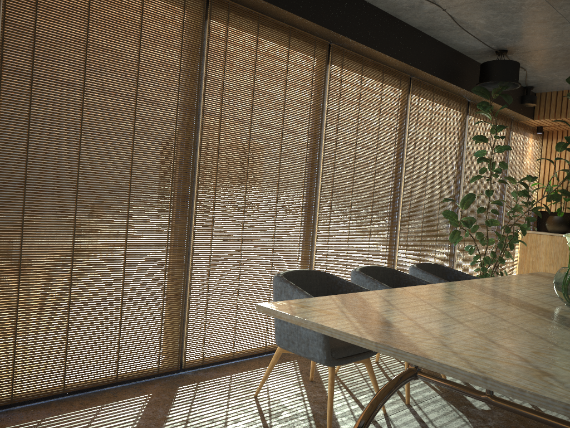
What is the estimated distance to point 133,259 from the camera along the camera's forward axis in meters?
3.66

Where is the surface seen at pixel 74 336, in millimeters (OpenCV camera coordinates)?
(-1450, 841, 3398)

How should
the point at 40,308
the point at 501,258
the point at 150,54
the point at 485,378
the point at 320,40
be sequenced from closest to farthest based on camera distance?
the point at 485,378, the point at 40,308, the point at 150,54, the point at 320,40, the point at 501,258

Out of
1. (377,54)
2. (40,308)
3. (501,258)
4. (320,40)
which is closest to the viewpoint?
(40,308)

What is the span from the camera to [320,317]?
232cm

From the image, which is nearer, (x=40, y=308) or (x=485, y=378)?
(x=485, y=378)

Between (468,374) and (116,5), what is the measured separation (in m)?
3.20

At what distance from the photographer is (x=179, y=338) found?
3977mm

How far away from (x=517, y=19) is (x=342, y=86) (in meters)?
1.90

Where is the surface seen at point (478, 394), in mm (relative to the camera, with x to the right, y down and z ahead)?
(943, 875, 2400)

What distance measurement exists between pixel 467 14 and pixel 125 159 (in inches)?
147

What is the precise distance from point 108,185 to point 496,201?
16.8ft

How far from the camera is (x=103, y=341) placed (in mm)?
3545

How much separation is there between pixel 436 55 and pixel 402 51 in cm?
70

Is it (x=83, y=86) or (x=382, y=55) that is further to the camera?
(x=382, y=55)

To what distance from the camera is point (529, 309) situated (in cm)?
298

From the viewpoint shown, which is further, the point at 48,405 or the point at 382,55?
the point at 382,55

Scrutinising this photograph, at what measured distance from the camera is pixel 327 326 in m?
2.17

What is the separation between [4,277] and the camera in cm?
308

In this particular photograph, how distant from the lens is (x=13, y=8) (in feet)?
9.85

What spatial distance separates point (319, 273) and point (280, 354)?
27.2 inches

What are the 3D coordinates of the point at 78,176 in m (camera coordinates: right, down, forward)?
(-1.39, -0.25, 3.34)

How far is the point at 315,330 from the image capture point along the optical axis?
2218mm
